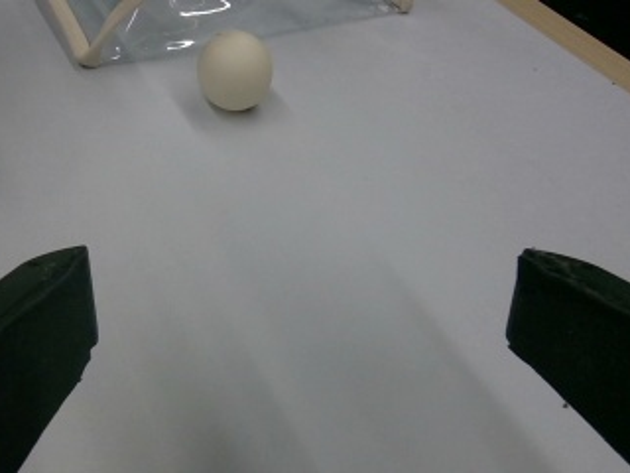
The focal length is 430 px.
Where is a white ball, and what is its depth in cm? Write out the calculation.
Location: (235, 58)
Endpoints: (234, 30), (234, 109)
Size in pixels = 109 - 30 = 79 px
True size: about 3.8 cm
Distance = focal length * true size / size in pixels = 430 * 3.8 / 79 = 20.7 cm
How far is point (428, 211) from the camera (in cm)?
21.5
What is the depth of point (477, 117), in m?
0.265
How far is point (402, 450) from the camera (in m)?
0.150
